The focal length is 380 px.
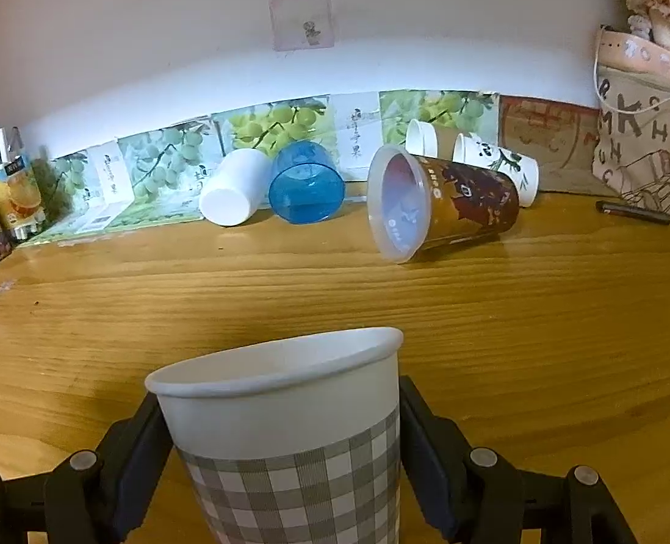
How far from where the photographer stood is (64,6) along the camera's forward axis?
33.0 centimetres

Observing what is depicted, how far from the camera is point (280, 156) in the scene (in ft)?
1.29

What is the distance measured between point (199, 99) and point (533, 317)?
44.3cm

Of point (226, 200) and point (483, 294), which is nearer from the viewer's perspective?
point (483, 294)

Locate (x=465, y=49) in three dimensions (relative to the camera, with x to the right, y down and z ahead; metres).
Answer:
(0.168, -0.270, 0.385)

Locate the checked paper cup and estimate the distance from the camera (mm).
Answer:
(288, 494), 69 mm

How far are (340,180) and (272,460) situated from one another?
30.3 centimetres

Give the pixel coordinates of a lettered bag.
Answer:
[656, 153]

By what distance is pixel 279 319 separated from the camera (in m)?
0.25

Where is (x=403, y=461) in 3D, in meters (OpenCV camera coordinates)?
(0.020, 0.052, 0.093)

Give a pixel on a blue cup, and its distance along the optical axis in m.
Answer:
(307,191), 0.348 m

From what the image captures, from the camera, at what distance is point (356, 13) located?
14.52 inches

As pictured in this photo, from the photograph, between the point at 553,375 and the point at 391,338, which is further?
the point at 553,375

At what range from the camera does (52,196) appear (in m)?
0.50

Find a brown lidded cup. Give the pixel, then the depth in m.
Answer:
(443, 211), 0.254 m

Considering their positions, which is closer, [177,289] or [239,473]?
[239,473]

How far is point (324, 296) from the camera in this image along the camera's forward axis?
267mm

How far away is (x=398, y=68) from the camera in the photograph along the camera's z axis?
40.4cm

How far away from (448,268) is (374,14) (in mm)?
313

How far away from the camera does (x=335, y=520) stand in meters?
0.07

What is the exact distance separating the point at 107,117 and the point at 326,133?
0.31 meters

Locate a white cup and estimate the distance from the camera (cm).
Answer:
[232,195], 35.3 cm

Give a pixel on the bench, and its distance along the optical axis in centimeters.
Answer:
(553, 342), 20.6 centimeters
